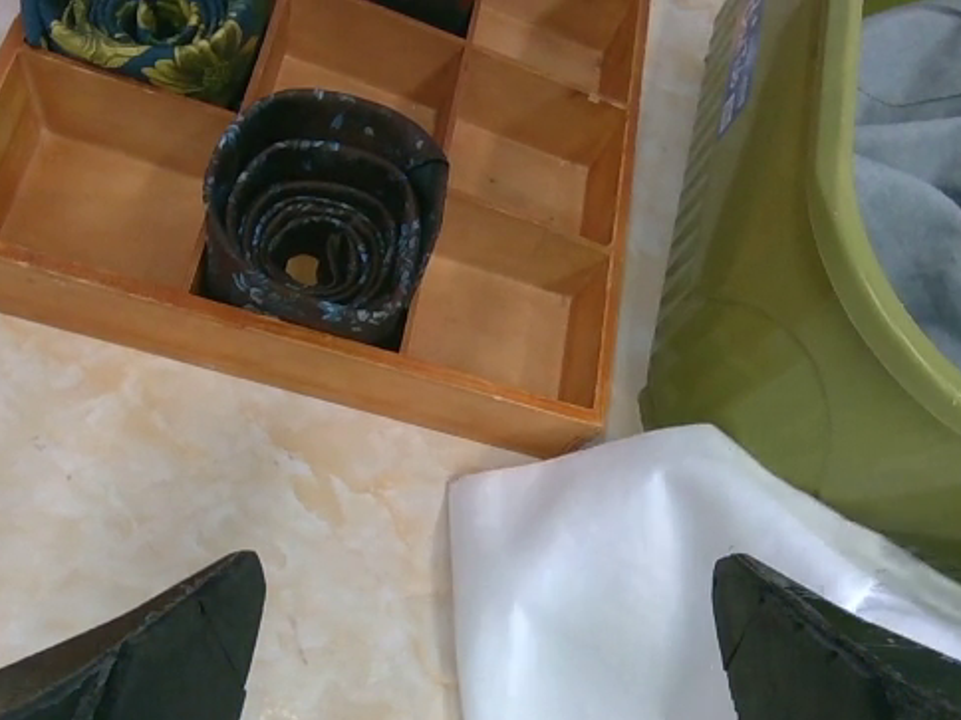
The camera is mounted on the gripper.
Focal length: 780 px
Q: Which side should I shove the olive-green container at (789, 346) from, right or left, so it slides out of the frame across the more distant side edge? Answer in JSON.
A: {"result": "right"}
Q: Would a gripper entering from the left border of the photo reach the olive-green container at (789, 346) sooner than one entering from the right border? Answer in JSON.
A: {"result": "no"}
